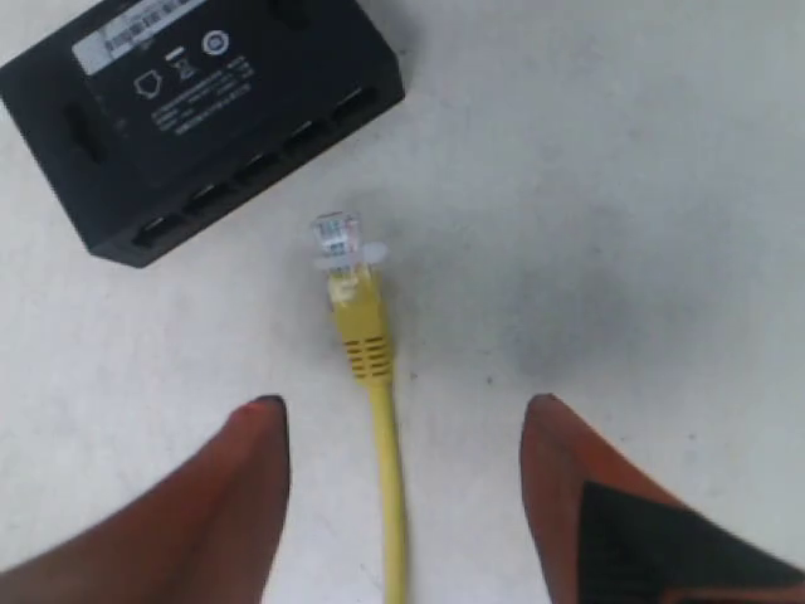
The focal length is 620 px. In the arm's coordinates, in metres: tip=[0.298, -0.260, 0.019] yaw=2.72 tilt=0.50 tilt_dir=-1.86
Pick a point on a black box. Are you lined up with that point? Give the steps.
Black box: pixel (160, 112)
Going straight down, the gripper lands at: (416, 423)
Error right in the picture ≈ -0.057 m
Error up in the picture ≈ 0.071 m
Picture right, in the arm's axes = (cos(yaw), sin(yaw)) = (cos(2.72), sin(2.72)) = (-0.912, 0.409)
Picture up, in the arm's axes = (-sin(yaw), cos(yaw)) = (-0.409, -0.912)
Move = error right · picture right + error up · picture up = -0.057 · (-0.912, 0.409) + 0.071 · (-0.409, -0.912) = (0.023, -0.088) m
Goal = tip + move = (0.298, -0.260) + (0.023, -0.088) = (0.321, -0.348) m
Distance to move = √(0.023² + (-0.088)²) = 0.091 m
Lined up (within 0.02 m)? 0.091 ≥ 0.02, so no
